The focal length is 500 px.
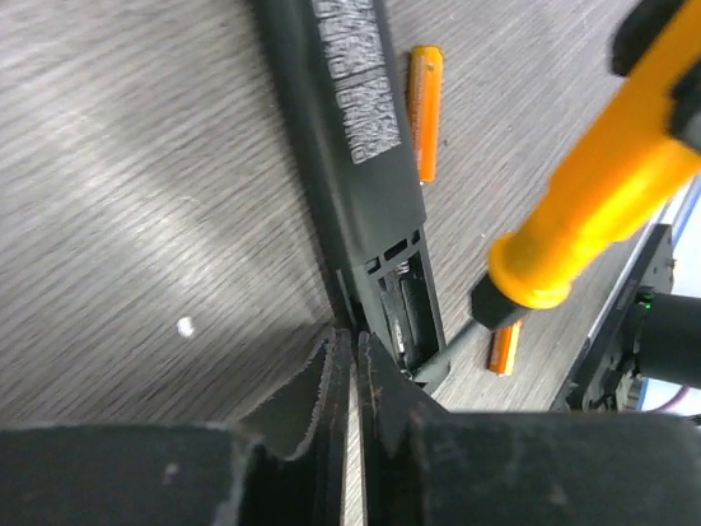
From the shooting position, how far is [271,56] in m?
0.125

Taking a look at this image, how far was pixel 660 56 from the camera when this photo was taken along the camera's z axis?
69mm

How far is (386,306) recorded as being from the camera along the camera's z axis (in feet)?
0.499

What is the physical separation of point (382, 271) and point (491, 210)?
0.088 m

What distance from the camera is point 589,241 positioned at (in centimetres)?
8.4

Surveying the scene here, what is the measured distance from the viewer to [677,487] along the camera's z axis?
0.031 meters

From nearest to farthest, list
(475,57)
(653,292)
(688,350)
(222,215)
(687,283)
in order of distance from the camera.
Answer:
(222,215) < (475,57) < (688,350) < (653,292) < (687,283)

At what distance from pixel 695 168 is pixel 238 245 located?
0.316 ft

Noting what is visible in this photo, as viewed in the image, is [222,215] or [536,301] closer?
[536,301]

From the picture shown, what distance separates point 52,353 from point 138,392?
2.0 cm

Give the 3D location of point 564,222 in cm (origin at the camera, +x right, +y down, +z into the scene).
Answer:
(3.6, -0.7, 8.4)

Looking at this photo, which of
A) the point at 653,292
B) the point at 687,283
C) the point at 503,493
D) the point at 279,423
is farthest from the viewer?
the point at 687,283

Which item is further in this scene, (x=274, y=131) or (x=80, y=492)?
(x=274, y=131)

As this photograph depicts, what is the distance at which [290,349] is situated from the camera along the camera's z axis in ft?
0.466

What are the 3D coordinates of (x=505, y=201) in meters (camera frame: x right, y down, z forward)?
(0.069, -0.027, 0.221)

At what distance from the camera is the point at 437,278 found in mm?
190

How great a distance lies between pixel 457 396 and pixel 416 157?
106 millimetres

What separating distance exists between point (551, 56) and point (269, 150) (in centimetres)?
17.4

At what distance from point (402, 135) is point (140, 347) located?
9.0 centimetres

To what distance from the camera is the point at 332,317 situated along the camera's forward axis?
15.2 centimetres

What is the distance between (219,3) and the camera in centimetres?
11.7

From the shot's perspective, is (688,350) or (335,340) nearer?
(335,340)

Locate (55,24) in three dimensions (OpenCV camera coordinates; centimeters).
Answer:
(-5.5, -4.4, 9.4)
